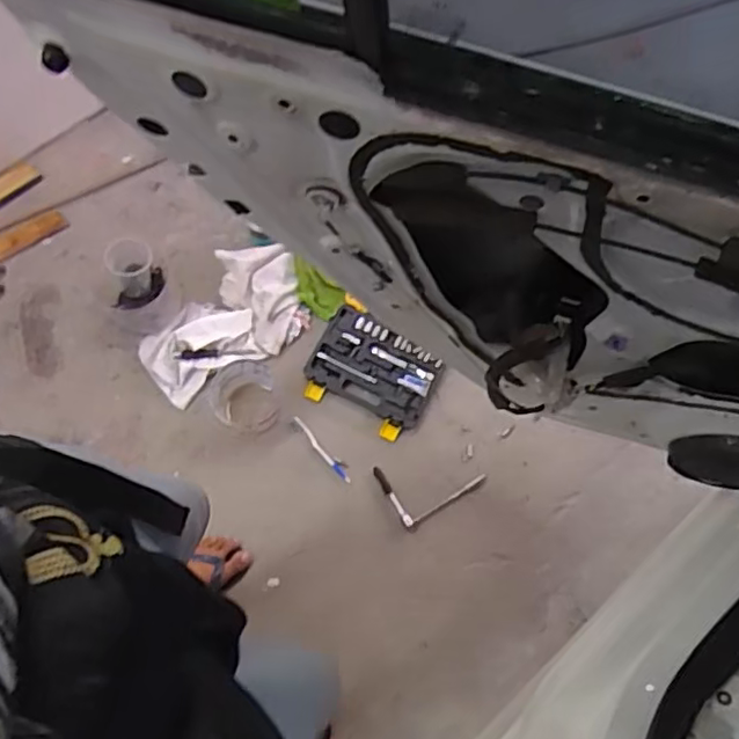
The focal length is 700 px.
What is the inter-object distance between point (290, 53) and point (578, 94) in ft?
0.610

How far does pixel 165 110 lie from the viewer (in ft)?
1.671

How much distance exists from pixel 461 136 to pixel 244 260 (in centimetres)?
116.3

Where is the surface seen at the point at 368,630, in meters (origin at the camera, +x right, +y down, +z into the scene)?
(-0.001, 0.527, 1.402)

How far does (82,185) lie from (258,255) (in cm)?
58.4

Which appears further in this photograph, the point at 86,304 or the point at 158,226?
the point at 158,226

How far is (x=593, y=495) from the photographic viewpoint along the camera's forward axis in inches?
59.26

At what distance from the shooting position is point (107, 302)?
1560mm

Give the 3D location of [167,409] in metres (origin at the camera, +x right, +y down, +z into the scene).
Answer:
(-0.444, 0.088, 1.529)

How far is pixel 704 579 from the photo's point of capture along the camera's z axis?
1.102m

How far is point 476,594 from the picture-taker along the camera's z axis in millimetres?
1417

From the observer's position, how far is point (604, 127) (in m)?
0.449

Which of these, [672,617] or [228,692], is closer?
[228,692]

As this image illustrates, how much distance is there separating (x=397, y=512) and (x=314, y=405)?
0.291 m

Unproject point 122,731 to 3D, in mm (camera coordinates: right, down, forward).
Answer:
(-146, 214, 411)

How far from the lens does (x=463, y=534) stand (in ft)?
4.760

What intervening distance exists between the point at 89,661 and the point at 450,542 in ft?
3.638

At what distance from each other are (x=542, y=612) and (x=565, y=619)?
4.8cm

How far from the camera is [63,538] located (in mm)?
433

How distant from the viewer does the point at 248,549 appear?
144.2 centimetres

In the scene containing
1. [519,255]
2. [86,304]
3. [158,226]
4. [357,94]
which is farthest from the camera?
[158,226]

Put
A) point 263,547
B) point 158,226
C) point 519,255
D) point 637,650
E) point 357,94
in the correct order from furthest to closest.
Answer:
point 158,226, point 263,547, point 637,650, point 519,255, point 357,94

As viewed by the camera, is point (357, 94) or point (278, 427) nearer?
point (357, 94)
